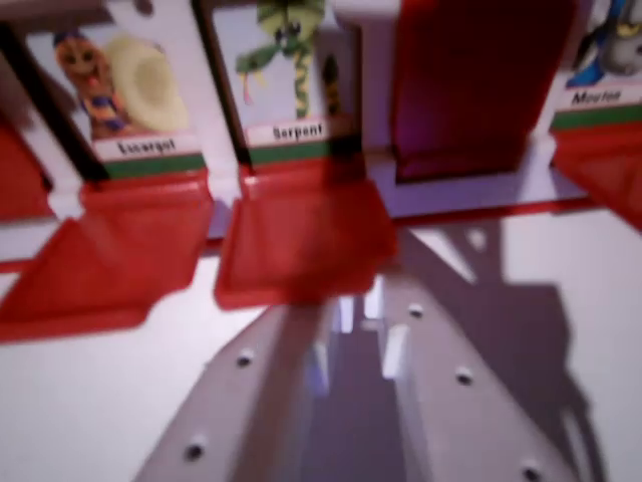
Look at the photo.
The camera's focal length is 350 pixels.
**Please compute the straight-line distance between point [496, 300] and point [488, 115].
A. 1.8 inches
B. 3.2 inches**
A. 1.8 inches

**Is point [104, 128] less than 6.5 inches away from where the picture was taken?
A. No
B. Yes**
B. Yes

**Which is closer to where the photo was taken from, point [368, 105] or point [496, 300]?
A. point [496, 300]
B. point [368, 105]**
B. point [368, 105]

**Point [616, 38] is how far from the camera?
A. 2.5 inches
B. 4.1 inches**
A. 2.5 inches

